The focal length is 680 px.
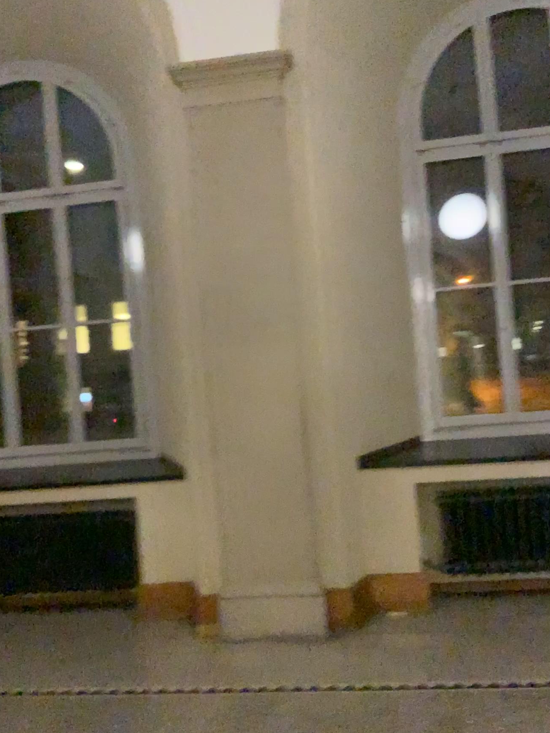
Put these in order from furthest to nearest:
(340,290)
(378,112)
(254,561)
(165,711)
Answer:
(378,112), (340,290), (254,561), (165,711)

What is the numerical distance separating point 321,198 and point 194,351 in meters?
1.20

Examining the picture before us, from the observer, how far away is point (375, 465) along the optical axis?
4.27 meters

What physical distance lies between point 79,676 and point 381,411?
244 centimetres

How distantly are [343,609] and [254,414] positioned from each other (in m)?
1.23

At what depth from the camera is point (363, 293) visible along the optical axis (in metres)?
4.58

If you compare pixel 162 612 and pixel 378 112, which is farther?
pixel 378 112

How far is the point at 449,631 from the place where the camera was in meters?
3.75

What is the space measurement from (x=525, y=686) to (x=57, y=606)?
9.62ft

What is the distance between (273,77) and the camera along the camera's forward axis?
3950mm

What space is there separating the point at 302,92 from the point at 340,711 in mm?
3303

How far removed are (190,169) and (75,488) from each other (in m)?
2.17

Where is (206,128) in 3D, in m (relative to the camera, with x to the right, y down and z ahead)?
(-0.39, -1.37, 3.93)

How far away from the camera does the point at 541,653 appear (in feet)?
11.0

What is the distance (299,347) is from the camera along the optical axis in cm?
391

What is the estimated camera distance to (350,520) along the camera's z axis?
160 inches

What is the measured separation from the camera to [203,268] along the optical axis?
396 cm

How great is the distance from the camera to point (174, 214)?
4024mm

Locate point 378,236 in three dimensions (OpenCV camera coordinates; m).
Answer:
(0.74, -0.93, 4.90)

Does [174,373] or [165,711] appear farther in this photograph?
[174,373]

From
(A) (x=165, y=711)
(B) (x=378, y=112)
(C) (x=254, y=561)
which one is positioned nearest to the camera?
(A) (x=165, y=711)

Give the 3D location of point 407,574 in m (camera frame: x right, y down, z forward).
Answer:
(0.82, 1.28, 4.21)

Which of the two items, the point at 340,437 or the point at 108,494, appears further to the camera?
the point at 108,494
